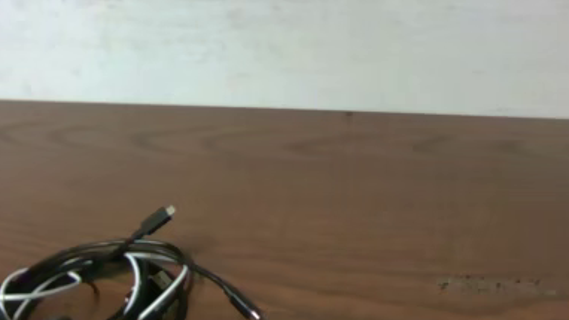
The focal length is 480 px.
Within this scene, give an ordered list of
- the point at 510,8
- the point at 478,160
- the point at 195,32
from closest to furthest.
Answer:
the point at 478,160 < the point at 510,8 < the point at 195,32

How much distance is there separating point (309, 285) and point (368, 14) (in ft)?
1.113

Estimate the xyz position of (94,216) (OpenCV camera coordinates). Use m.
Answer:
(-0.172, 0.052, 0.447)

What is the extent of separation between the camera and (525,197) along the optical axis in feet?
1.371

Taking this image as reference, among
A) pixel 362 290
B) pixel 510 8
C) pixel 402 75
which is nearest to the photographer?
pixel 362 290

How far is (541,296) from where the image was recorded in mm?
313

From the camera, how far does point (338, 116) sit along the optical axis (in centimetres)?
60.1

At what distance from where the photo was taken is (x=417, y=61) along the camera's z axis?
1.847 ft

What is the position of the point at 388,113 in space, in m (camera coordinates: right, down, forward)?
(0.129, -0.056, 0.595)

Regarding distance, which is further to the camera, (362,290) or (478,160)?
(478,160)

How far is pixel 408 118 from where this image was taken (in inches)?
22.92

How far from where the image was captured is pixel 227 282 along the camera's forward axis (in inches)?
13.84

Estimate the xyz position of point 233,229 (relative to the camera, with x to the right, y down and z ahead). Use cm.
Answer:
(-4.3, 6.0, 41.1)

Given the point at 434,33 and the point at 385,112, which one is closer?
the point at 434,33

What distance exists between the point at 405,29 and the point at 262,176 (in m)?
0.238

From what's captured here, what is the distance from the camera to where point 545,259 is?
346mm

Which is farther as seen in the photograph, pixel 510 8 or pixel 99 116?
pixel 99 116

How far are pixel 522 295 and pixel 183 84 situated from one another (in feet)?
1.584

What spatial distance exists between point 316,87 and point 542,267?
35.0 cm

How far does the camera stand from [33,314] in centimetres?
34.1

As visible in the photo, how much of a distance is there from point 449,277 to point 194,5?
1.432 ft

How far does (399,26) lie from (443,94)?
9.6cm

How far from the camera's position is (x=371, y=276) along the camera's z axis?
1.141 feet
